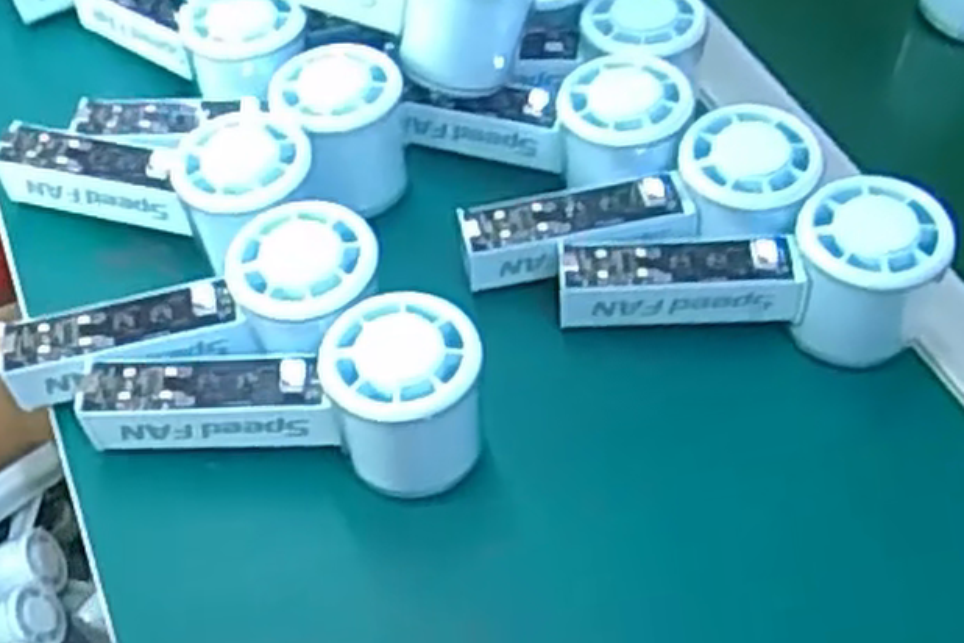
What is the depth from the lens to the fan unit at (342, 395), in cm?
43.9
